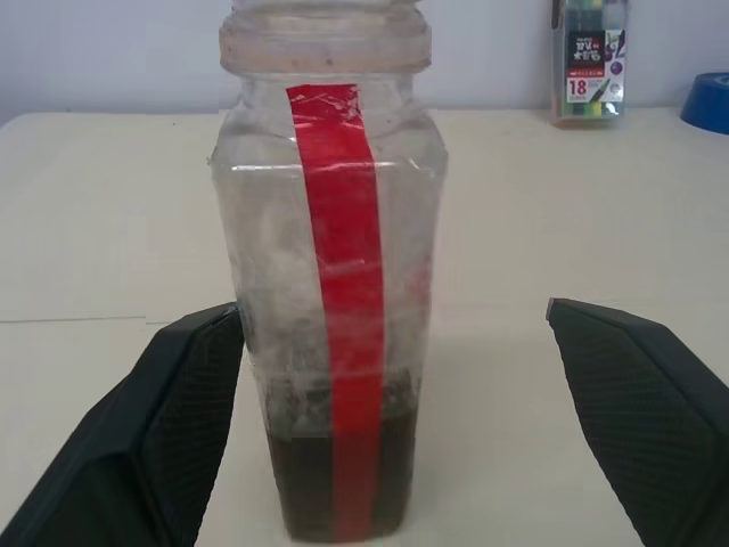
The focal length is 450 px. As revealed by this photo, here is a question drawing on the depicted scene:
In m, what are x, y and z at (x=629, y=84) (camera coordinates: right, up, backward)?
(0.329, 0.238, -0.556)

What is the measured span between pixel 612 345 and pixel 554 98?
1.630 ft

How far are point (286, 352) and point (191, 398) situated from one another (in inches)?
1.27

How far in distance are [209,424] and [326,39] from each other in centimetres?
6.8

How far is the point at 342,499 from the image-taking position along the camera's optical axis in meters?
0.13

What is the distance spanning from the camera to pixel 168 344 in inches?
2.94

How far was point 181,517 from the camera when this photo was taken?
0.214 ft

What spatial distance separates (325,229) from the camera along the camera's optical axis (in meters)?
0.08

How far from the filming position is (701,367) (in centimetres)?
6.7

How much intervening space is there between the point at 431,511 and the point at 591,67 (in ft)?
1.61

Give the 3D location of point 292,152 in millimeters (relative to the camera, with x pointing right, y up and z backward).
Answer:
(-13, 22, -79)

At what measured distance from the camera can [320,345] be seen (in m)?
0.10

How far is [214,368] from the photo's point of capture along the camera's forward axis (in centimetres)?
8.2

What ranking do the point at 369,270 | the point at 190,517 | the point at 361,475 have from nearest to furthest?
1. the point at 190,517
2. the point at 369,270
3. the point at 361,475

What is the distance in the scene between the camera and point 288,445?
0.397 ft

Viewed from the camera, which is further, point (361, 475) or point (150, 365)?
point (361, 475)

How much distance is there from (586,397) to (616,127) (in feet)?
1.72

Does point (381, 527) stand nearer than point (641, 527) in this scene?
No

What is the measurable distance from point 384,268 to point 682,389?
0.05 metres

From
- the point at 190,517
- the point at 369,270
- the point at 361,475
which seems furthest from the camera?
the point at 361,475

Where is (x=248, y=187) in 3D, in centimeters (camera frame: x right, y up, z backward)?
(-2.1, 1.6, -8.0)

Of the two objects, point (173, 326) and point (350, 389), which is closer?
point (173, 326)

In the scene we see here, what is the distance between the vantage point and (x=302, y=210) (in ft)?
0.27
